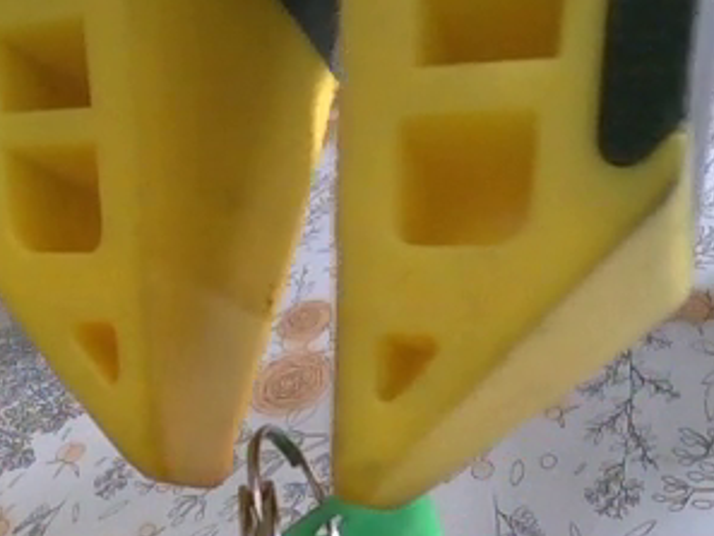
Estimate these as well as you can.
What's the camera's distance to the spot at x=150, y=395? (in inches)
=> Around 3.3 in
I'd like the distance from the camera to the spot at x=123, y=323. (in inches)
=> Around 3.3 in
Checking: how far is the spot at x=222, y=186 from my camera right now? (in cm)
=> Around 9.4 cm
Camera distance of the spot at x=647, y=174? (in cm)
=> Around 6.7 cm
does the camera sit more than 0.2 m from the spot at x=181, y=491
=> Yes
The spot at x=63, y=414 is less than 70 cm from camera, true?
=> Yes
